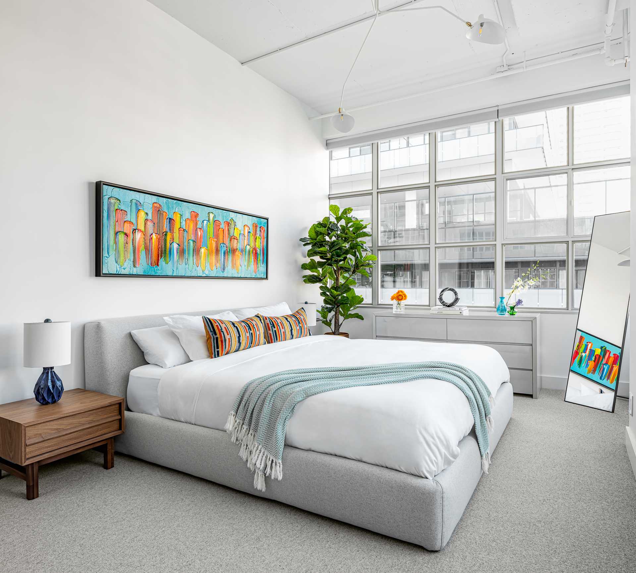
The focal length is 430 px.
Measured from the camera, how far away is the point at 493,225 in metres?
4.89

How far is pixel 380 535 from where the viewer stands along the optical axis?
1.89 m

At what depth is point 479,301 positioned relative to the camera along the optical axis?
4957 mm

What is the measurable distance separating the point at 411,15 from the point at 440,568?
3817 millimetres

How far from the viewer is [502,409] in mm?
2908

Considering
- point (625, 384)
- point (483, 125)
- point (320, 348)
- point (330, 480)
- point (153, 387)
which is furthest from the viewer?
point (483, 125)

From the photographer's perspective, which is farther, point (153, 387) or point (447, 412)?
point (153, 387)

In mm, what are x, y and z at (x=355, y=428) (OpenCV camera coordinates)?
(167, 628, 1905)

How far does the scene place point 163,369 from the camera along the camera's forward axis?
110 inches

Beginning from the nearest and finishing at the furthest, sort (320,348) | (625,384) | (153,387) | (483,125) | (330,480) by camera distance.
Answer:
1. (330,480)
2. (153,387)
3. (320,348)
4. (625,384)
5. (483,125)

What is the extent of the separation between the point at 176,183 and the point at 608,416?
404 cm

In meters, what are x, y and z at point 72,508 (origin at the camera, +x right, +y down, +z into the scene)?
(-1.21, 1.09, 2.12)

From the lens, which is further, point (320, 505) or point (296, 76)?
point (296, 76)

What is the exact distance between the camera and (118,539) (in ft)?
6.10

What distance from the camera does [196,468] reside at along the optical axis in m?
2.38

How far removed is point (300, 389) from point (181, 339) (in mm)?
1273

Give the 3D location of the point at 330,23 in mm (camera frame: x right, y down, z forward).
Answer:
(103, -2235, 3656)

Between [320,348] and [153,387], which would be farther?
[320,348]

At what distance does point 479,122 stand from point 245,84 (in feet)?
8.45

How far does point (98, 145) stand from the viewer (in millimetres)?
2953

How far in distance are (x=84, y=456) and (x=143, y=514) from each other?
3.19ft

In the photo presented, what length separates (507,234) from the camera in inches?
189

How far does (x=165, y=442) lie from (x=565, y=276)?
419 centimetres
